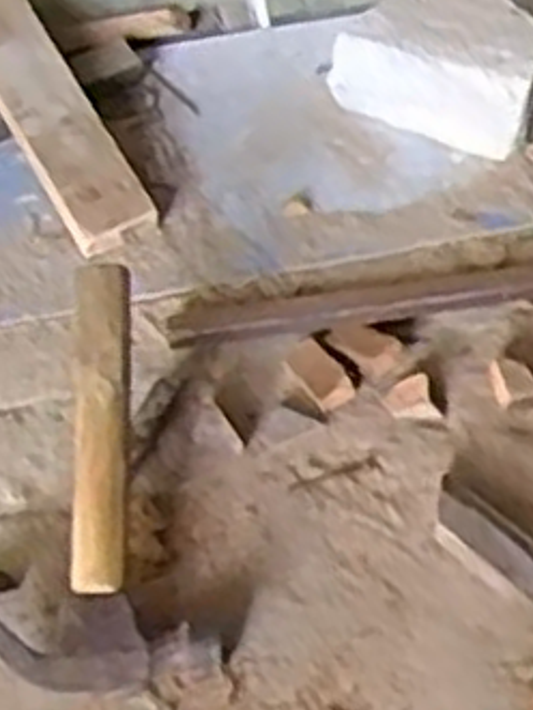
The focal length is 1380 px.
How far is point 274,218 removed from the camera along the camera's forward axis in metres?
0.88

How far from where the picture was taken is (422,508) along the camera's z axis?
2.532 feet

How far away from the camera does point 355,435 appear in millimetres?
791

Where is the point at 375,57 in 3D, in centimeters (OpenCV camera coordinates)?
(7.0, -19.3, 88.1)

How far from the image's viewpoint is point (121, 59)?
948 millimetres

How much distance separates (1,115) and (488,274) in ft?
1.11

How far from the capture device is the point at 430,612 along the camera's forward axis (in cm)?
73.6

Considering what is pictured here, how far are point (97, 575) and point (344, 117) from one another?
1.280ft

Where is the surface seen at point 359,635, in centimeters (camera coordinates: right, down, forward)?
(4.8, 14.3, 72.8)

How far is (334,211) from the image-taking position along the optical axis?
884 millimetres

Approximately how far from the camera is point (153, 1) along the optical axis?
0.97 m

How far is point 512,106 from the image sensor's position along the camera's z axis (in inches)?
34.21

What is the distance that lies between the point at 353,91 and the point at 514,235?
14.8cm

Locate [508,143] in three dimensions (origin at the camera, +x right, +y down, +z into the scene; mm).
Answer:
(158, -139, 892)

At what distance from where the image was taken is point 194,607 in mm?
727
